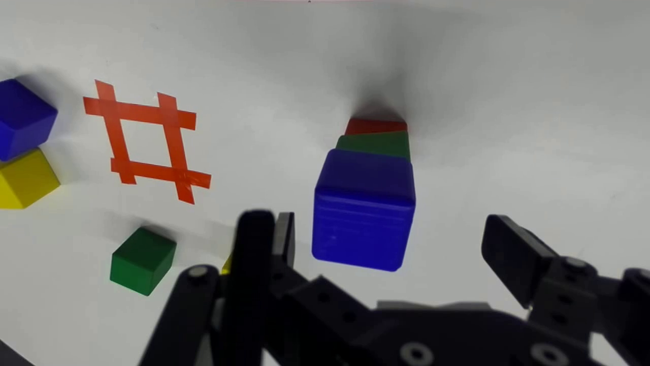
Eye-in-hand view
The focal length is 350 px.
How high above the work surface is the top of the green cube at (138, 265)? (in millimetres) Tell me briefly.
It reaches 52mm.
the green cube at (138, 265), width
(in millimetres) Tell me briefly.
Looks like 61mm.
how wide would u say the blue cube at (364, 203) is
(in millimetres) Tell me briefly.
It measures about 48mm.
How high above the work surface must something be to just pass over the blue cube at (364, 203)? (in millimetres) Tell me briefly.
It reaches 151mm.
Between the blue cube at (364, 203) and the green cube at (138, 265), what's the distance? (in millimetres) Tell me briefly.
I'd say 325mm.
